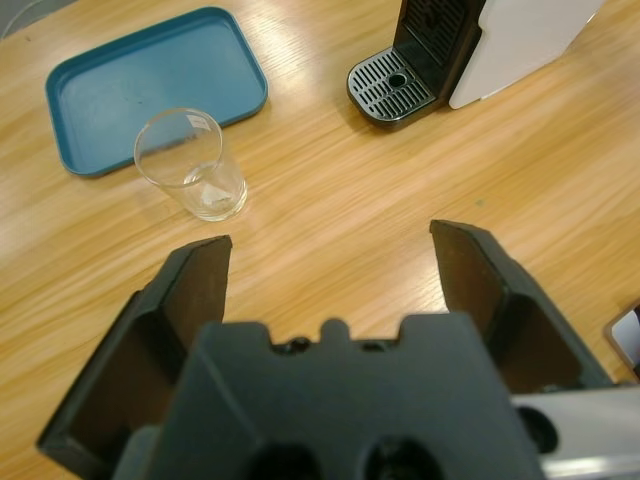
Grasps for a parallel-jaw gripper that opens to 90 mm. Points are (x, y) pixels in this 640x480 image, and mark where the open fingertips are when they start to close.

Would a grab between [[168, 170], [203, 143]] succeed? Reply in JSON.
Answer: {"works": false, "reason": "too_narrow"}

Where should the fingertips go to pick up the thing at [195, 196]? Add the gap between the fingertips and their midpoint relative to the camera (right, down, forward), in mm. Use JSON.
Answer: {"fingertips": [[143, 186], [227, 129]], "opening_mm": 90, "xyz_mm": [-126, -92, 266]}

